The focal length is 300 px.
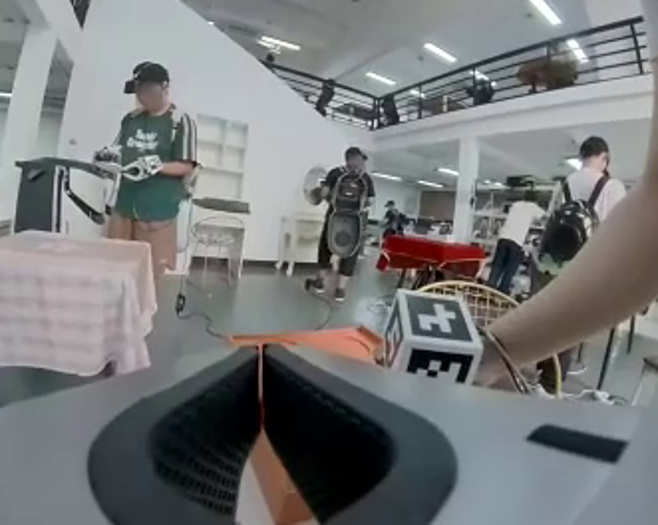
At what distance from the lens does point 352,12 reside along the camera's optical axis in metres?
4.47

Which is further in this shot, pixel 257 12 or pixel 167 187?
pixel 257 12

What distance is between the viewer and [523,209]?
10.581 feet

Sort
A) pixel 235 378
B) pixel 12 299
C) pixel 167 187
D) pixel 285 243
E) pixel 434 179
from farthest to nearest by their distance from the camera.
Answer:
1. pixel 434 179
2. pixel 285 243
3. pixel 167 187
4. pixel 12 299
5. pixel 235 378

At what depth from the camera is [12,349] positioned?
2.107 feet

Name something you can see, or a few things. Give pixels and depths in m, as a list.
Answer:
- cloth-covered table (50, 301): 0.666 m

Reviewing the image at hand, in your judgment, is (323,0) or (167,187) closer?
(167,187)

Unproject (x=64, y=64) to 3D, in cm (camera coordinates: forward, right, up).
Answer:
(188.4, -265.4, 198.4)

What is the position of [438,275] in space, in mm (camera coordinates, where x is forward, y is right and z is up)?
(2659, 954, -125)

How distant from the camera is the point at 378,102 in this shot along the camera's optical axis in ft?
17.50

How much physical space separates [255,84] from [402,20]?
3090 mm

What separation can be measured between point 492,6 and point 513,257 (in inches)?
141.08

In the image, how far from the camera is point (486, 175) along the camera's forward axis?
182.82 inches

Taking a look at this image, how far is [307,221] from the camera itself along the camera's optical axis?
12.096 feet

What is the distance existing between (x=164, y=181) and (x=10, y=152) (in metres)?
1.61

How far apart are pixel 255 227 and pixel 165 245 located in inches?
78.16

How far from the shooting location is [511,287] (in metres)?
3.30

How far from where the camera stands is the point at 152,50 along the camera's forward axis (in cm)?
232.7
